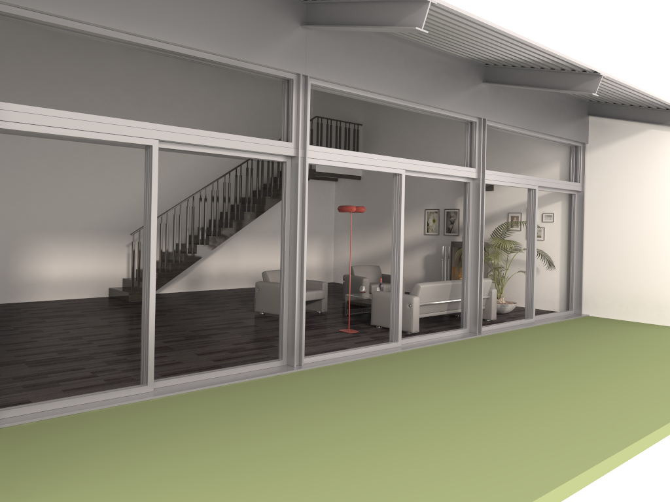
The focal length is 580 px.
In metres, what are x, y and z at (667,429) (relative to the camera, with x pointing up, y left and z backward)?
(-1.58, -2.61, -4.55)

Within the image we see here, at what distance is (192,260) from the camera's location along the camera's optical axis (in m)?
11.6

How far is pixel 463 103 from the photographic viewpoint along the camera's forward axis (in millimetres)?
7881

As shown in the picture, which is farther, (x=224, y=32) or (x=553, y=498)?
(x=224, y=32)

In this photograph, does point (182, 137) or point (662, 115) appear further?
point (662, 115)

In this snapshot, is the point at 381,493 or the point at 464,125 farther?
the point at 464,125

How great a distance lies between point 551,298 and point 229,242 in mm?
7007

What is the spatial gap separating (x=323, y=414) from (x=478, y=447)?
1.24 meters

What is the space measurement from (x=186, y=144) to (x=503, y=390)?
3.72 meters

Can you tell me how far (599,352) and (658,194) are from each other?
3.71 meters

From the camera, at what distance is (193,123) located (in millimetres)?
13761

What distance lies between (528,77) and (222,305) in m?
6.45

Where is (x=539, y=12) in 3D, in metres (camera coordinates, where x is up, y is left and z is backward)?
(4.14, -3.92, -11.11)

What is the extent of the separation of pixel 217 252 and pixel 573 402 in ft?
30.8

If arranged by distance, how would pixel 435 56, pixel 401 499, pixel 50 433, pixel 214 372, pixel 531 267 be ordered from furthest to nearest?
pixel 531 267
pixel 435 56
pixel 214 372
pixel 50 433
pixel 401 499

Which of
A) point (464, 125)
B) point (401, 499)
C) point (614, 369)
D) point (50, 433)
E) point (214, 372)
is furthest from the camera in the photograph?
point (464, 125)

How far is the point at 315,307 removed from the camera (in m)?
9.96

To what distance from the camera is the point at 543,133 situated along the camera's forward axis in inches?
368

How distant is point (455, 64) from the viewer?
305 inches

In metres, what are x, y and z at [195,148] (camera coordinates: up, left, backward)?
(0.74, 1.29, -5.37)

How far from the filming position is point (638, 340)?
8076mm

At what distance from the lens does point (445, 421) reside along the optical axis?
4492 millimetres

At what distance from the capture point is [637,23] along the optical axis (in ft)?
32.0
